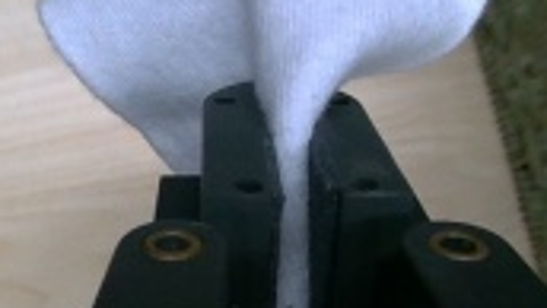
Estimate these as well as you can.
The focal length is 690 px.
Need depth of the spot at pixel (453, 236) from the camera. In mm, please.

80

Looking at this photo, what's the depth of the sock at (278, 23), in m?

0.109

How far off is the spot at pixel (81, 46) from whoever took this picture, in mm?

121

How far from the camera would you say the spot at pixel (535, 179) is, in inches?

9.5

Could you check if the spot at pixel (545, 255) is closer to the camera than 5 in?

no

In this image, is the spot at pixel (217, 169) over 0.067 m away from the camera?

yes

